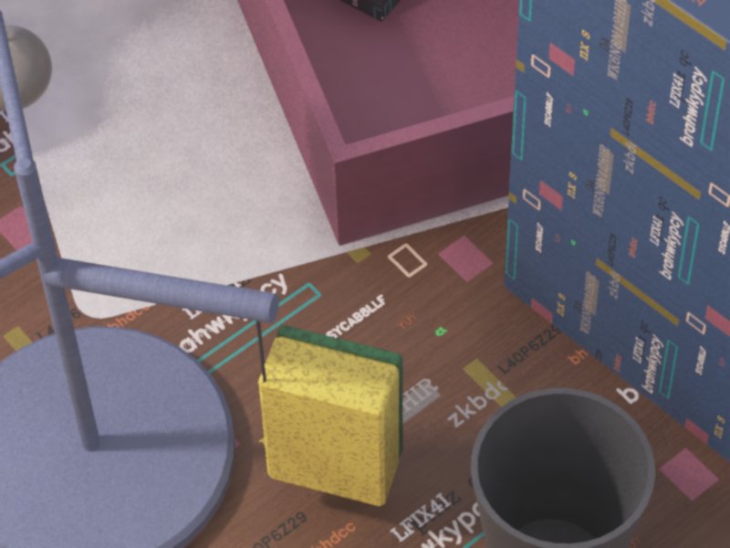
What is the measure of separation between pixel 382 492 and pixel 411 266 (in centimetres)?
16.3

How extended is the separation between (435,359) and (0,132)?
283mm

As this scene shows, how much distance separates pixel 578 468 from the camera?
1115 mm

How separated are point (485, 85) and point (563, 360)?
0.182 metres

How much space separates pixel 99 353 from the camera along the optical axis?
1.198 metres

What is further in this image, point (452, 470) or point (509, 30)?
point (509, 30)

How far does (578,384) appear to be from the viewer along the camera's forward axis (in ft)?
3.931

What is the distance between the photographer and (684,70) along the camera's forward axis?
38.47 inches

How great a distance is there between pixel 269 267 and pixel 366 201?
65 mm

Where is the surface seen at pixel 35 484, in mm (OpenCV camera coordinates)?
(-164, 104, 1156)

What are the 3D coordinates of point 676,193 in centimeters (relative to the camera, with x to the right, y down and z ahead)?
(14.0, -3.6, 104.4)

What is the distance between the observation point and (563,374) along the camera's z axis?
3.942 ft

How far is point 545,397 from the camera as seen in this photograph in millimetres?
1076

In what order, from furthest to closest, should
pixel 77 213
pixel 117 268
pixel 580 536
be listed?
1. pixel 77 213
2. pixel 580 536
3. pixel 117 268

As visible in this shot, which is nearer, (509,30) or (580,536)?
(580,536)

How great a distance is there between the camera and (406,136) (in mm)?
1195

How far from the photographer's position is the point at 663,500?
45.67 inches
